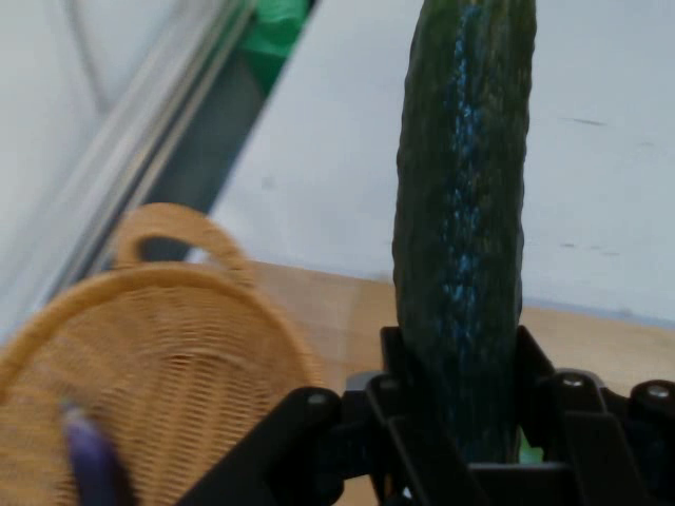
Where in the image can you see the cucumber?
460,211

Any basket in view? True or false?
True

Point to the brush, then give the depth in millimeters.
No brush in this image

